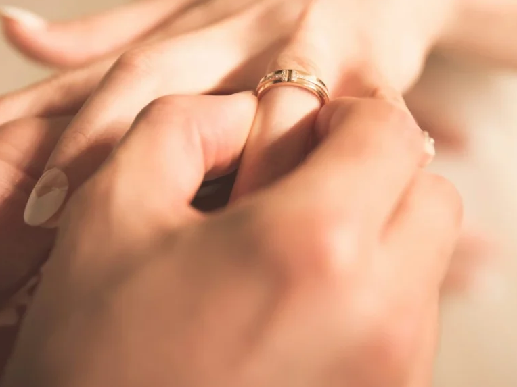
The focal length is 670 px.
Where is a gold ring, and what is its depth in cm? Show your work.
Location: (294, 82)
Opposite edges: (258, 81), (329, 90)
Size in pixels = √((329 − 258)² + (90 − 81)²) = 72 px
Actual size ≈ 1.9 cm
Depth = focal length × actual size / size in pixels = 670 × 1.9 / 72 = 17.7 cm
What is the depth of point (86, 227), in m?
0.127
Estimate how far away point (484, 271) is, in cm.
23.9
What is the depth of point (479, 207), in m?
0.251
